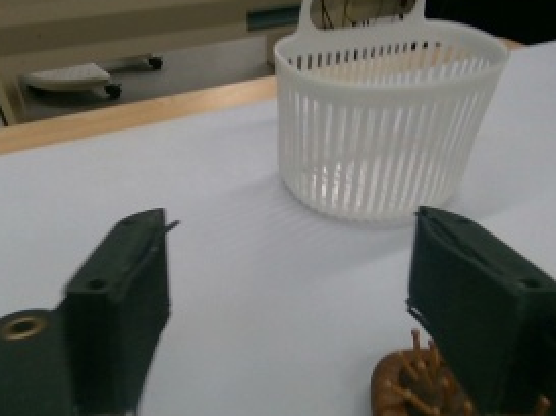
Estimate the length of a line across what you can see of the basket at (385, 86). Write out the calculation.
Physical size ~ 12.3 cm
Edges: (276, 55), (476, 132)
Size in pixels = sqrt((476 - 276)**2 + (132 - 55)**2) = 214 px
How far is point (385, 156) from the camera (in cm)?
24.4
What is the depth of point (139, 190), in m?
0.313
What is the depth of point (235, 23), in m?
1.446
